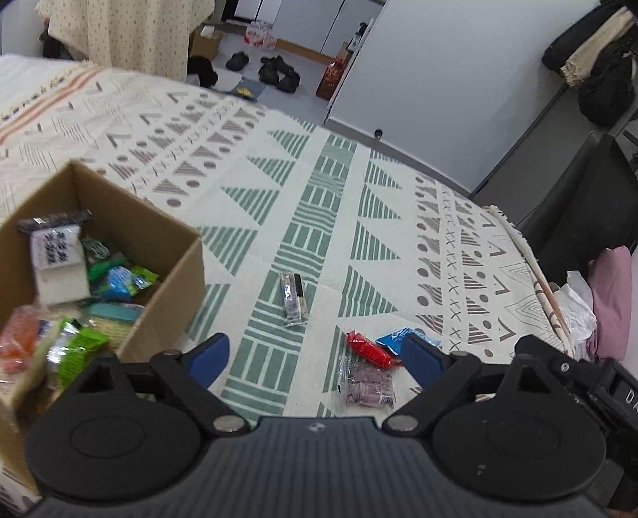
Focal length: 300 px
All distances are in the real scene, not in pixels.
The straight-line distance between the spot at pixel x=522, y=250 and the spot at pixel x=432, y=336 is 37 cm.
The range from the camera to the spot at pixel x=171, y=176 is 34 cm.
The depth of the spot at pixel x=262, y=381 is 24 cm.
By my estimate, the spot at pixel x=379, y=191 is 46 cm from the camera.
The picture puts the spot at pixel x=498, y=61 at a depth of 92 cm.
